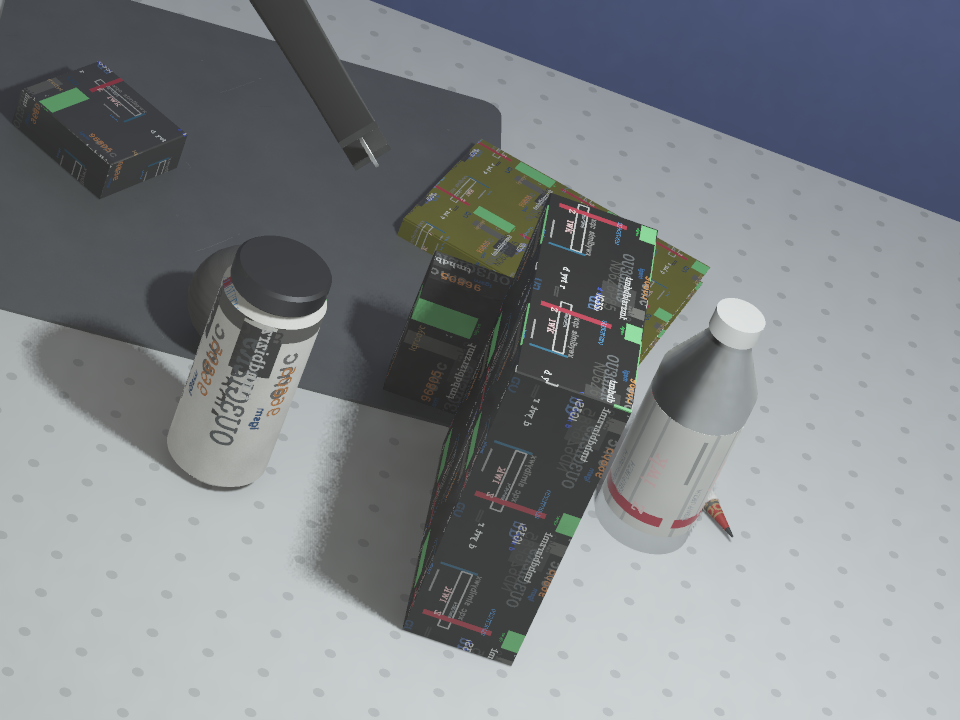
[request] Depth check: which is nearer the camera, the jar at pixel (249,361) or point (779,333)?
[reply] The jar at pixel (249,361)
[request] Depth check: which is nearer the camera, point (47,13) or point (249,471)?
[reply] Point (249,471)
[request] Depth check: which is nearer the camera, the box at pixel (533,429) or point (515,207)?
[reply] The box at pixel (533,429)
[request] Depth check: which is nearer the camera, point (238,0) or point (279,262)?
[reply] Point (279,262)
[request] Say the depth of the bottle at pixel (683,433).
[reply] 1.83 meters
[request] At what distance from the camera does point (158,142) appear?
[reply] 1.99 meters
